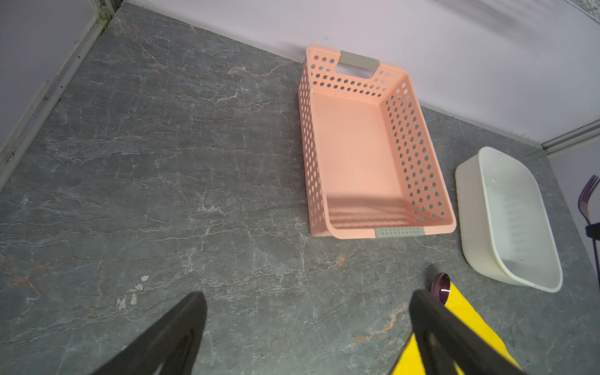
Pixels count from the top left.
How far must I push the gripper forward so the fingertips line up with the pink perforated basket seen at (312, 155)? Looks like 23.1 cm.
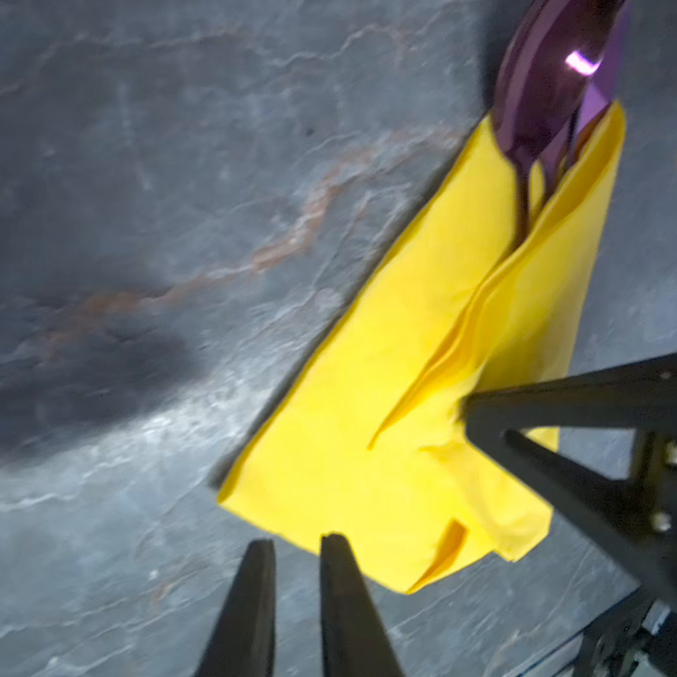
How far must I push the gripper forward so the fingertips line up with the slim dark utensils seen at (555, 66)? Looks like 8.8 cm.
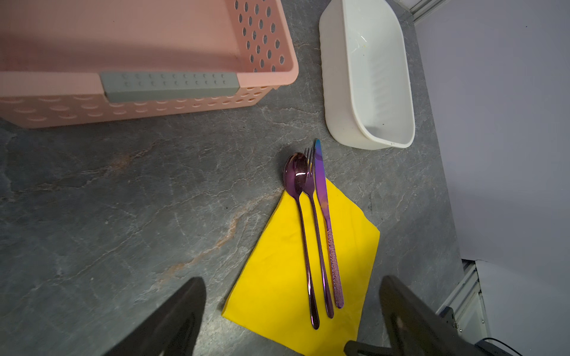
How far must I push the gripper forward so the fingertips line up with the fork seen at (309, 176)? Looks like 18.5 cm.
